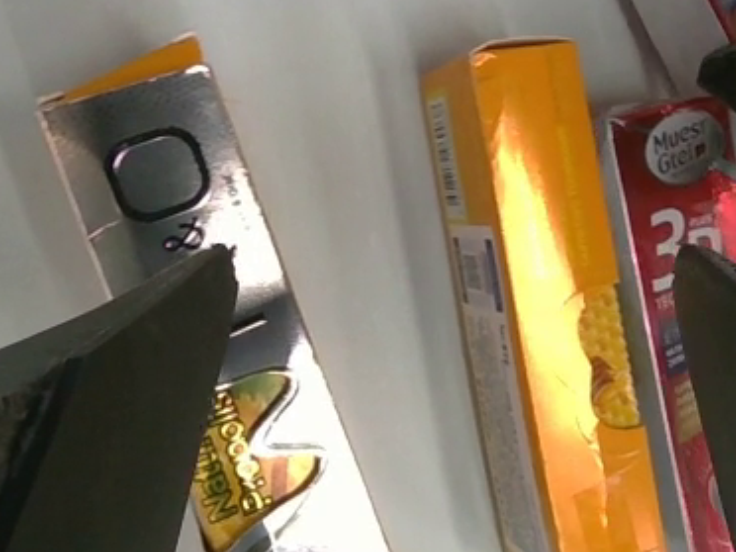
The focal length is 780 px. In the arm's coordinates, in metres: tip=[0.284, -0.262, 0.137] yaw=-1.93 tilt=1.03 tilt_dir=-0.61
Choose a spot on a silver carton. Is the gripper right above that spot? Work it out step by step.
Silver carton: at (179, 190)
Going straight down, the gripper lands at: (313, 260)
Offset right in the image ~ -0.047 m
Offset up in the image ~ 0.020 m
Image right, in the arm's axes = (cos(yaw), sin(yaw)) = (cos(-1.93), sin(-1.93)) = (-0.352, -0.936)
Image up, in the arm's axes = (-sin(yaw), cos(yaw)) = (0.936, -0.352)
Move = offset right * image right + offset up * image up = -0.047 * (-0.352, -0.936) + 0.020 * (0.936, -0.352) = (0.035, 0.037) m
Target = tip + move = (0.284, -0.262) + (0.035, 0.037) = (0.319, -0.225) m
Length of the move = sqrt(0.035**2 + 0.037**2) = 0.051 m
Lined up (within 0.02 m)? 0.051 >= 0.02, so no
